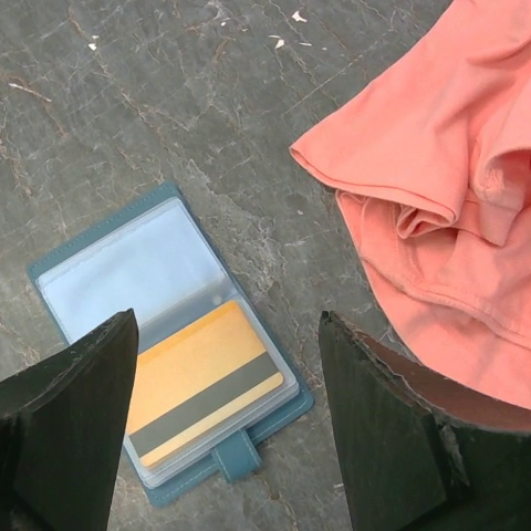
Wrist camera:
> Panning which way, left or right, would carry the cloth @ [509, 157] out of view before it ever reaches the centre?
left
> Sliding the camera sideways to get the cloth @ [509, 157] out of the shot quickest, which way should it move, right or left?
left
